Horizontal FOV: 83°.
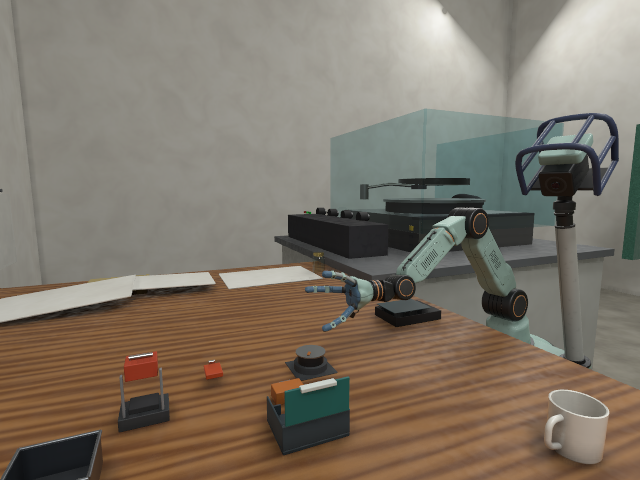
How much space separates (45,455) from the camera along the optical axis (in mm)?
601

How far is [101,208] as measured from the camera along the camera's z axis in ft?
12.91

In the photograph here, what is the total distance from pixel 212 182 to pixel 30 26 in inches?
86.94

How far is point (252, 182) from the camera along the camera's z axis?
4546 millimetres

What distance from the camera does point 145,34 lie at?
389.9cm

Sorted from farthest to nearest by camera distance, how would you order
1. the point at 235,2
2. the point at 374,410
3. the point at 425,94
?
1. the point at 425,94
2. the point at 235,2
3. the point at 374,410

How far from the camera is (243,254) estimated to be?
15.133 feet

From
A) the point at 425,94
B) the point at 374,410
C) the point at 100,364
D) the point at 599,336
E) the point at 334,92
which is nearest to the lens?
the point at 374,410

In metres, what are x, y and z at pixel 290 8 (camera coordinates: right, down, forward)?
(-0.362, -2.843, 4.468)

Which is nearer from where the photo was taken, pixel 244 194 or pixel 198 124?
pixel 198 124

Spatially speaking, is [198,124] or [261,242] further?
[261,242]

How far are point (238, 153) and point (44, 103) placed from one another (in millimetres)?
1956

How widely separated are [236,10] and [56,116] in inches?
89.63

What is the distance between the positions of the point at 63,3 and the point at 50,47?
452 mm

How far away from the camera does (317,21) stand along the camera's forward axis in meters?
4.62

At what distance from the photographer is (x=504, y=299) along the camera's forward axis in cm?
129.2

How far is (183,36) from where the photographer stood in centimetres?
404.4

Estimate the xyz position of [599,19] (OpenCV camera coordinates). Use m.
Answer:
(3.634, -2.867, 4.729)

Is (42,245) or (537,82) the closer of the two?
(42,245)

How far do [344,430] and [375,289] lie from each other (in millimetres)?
399

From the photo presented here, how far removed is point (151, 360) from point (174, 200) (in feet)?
12.44

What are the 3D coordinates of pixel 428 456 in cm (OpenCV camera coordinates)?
(19.5, 38.9, 65.3)

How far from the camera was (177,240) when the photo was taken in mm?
4281
